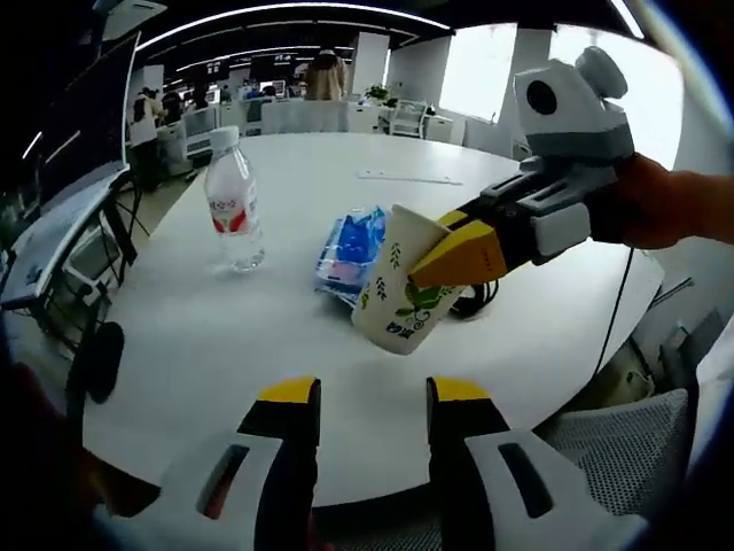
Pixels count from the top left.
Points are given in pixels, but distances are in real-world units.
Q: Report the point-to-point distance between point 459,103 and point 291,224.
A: 171.0 inches.
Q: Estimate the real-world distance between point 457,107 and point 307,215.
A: 170.3 inches.
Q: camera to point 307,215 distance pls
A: 15.3 inches.
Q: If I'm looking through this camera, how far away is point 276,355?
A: 8.1 inches.
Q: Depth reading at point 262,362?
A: 7.8 inches.
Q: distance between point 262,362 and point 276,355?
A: 0.6 inches.
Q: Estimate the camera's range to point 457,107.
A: 130.1 inches.
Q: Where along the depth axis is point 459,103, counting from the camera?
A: 127.2 inches.
